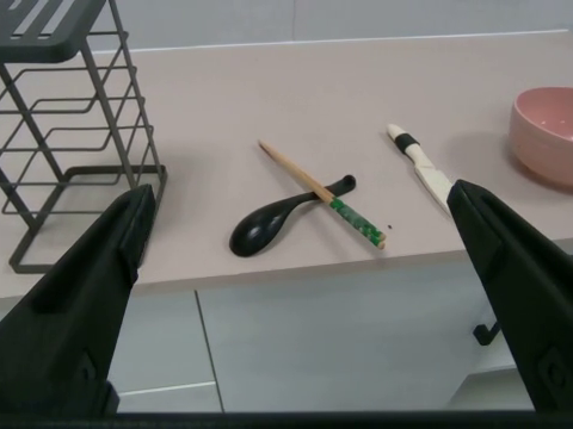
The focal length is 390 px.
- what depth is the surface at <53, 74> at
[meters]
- 0.677 meters
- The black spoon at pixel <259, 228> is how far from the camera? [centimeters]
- 35.8 centimeters
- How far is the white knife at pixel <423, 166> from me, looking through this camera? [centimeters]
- 45.9 centimeters
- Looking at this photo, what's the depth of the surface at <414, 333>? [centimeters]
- 49.3 centimeters
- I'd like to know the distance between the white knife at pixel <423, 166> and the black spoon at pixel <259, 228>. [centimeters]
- 22.2 centimeters
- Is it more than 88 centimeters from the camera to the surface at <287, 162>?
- No
